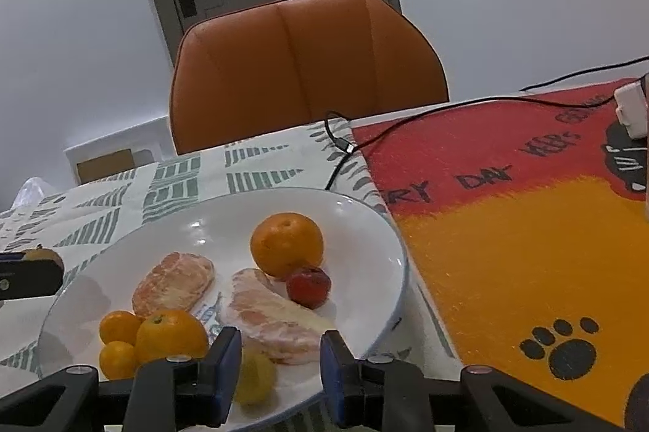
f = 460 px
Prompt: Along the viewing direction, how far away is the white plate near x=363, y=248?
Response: 25.2 cm

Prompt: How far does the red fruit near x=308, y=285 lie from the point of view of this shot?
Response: 24.5 cm

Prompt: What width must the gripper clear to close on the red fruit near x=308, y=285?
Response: 2.4 cm

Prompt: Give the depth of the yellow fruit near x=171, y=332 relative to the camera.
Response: 21.6 cm

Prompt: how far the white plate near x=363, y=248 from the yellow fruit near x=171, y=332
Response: 11.2 cm

